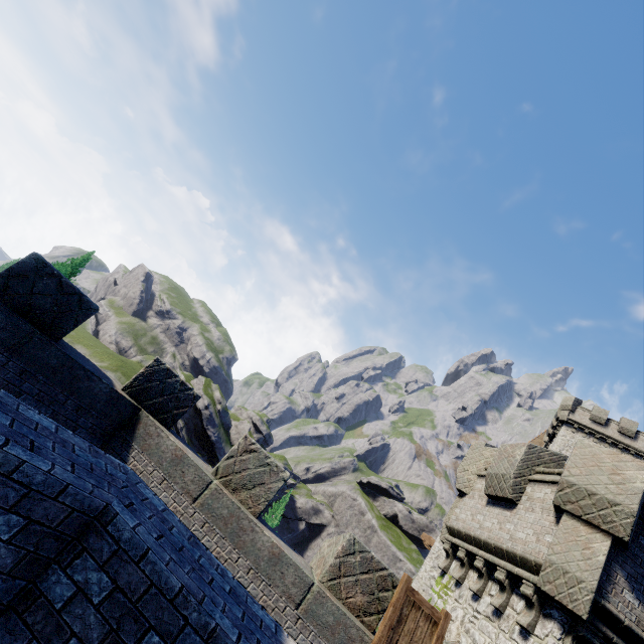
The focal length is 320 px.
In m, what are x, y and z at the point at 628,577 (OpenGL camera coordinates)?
(6.49, -5.40, -6.82)

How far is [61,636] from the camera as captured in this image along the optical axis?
97.6 inches

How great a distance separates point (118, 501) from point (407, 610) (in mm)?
5879

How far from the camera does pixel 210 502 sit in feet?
20.8

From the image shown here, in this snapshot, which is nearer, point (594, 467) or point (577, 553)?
point (577, 553)

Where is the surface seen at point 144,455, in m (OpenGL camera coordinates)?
(-3.60, -2.70, -6.53)

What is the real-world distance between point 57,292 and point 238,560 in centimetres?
594

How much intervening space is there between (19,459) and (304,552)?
241 feet

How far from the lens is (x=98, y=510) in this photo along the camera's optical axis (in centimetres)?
278

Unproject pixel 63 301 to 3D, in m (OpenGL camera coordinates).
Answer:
(-4.68, 0.37, -5.84)

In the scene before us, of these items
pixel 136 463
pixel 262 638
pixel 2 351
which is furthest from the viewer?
pixel 136 463

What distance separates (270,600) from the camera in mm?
5859

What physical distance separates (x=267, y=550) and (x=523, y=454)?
812 centimetres

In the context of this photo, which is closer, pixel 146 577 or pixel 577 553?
pixel 146 577

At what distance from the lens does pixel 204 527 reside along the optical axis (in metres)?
6.17

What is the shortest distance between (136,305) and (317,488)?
200ft

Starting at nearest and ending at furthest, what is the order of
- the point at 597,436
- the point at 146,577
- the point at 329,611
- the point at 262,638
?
1. the point at 146,577
2. the point at 262,638
3. the point at 329,611
4. the point at 597,436

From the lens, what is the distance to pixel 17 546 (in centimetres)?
247

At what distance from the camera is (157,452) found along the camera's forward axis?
6570 millimetres

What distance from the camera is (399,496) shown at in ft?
222

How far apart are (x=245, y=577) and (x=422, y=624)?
11.1 ft

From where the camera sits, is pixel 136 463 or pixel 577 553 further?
pixel 577 553

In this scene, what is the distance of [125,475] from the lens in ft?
11.5
